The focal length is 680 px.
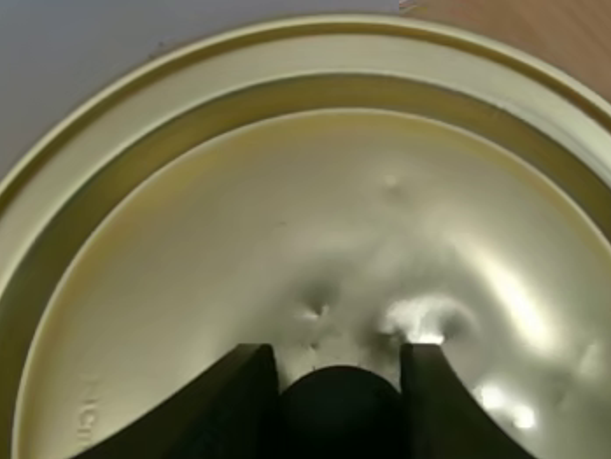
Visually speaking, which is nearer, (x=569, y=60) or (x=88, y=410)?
(x=88, y=410)

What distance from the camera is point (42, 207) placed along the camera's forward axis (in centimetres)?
14.7

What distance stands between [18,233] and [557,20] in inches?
8.70

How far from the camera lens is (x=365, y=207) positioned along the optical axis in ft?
0.485

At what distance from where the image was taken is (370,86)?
144 mm

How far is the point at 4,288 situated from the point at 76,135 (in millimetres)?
33

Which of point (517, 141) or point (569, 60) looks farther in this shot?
point (569, 60)

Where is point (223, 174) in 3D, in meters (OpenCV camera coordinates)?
(-0.017, -0.012, 0.152)

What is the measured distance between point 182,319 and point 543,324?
0.077 metres

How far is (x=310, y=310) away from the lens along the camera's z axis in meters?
0.148

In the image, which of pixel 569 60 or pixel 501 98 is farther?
pixel 569 60

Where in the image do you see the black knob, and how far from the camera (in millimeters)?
[337, 458], 115 millimeters

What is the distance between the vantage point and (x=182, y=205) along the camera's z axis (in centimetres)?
15.3

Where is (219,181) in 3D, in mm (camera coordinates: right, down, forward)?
(-18, -11, 152)

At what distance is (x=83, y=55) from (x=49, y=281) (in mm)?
146

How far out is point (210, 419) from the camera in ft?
0.316

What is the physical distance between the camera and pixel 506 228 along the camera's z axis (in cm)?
14.3

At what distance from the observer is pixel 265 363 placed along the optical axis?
124mm
